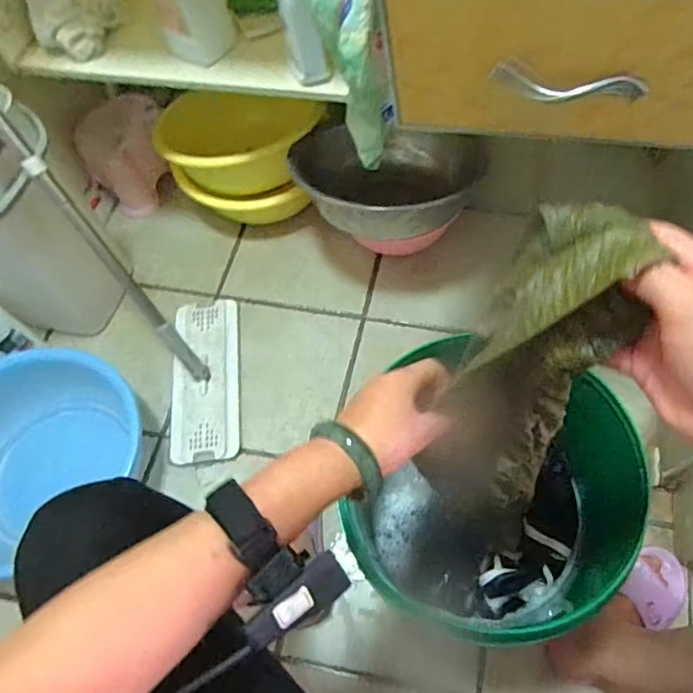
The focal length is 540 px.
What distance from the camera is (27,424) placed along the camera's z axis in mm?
984

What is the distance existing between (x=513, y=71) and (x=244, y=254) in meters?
0.779

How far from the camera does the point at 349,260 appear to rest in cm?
112.6

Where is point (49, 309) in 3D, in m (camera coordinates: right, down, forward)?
(-0.539, -0.060, 1.074)

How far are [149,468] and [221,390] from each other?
0.181m

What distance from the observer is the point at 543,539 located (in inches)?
24.96

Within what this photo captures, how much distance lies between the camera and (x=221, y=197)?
118.4 centimetres

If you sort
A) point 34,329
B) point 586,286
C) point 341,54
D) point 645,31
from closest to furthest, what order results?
point 586,286 < point 645,31 < point 341,54 < point 34,329

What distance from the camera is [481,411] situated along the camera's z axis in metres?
0.708

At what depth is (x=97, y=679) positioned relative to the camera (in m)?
0.268

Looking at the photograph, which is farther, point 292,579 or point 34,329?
point 34,329

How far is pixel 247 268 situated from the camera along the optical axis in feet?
3.818

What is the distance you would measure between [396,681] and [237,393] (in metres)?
0.548

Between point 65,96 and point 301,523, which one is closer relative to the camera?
point 301,523

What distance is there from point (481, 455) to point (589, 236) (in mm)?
472

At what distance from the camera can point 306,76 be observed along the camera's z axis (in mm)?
804

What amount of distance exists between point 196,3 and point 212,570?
787mm

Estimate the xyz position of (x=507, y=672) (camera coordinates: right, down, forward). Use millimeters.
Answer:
(233, 471, 715)

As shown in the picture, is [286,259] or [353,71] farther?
[286,259]

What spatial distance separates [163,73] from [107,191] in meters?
0.411

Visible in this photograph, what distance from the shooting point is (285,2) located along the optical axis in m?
0.740

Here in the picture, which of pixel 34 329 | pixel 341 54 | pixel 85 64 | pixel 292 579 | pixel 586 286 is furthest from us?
pixel 34 329

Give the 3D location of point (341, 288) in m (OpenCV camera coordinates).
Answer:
(-0.001, -0.110, 1.106)
